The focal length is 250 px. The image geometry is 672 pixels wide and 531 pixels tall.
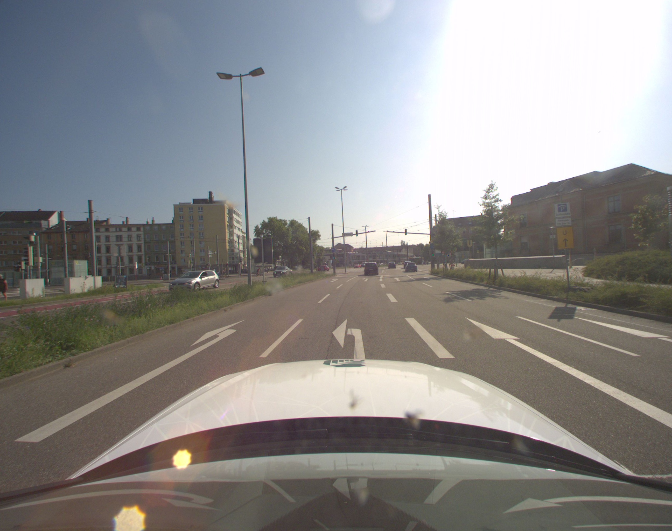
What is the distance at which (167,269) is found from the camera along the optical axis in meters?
79.3

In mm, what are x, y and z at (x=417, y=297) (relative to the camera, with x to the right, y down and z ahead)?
(3468, 1475, 11397)

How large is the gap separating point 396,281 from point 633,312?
1409 cm

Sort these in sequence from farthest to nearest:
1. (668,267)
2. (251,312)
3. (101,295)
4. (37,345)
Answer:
1. (101,295)
2. (668,267)
3. (251,312)
4. (37,345)

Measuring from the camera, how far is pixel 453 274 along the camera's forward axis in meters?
22.3

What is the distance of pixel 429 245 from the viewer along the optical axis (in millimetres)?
34636

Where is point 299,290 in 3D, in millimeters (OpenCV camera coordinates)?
(-2516, 1595, 15292)

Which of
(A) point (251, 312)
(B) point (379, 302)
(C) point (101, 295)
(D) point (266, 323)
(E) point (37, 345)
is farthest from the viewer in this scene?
(C) point (101, 295)

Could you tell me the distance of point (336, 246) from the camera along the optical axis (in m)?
35.9

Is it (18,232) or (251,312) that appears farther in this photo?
(18,232)

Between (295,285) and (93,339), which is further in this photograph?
(295,285)

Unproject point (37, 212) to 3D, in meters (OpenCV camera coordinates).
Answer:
(-94.67, -15.90, 78.52)

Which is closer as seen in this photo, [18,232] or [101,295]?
[101,295]

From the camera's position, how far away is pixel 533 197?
46.0 m

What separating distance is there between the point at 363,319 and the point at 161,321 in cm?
511

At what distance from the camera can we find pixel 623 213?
34.4 metres

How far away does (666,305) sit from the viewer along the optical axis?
6.23 meters

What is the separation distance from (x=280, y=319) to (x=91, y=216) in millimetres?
22103

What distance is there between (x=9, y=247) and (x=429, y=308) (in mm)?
119956

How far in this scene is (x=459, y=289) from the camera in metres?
14.0

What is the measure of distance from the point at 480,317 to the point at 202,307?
830cm

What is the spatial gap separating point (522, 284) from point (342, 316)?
9.94m

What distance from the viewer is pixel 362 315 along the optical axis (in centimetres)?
753
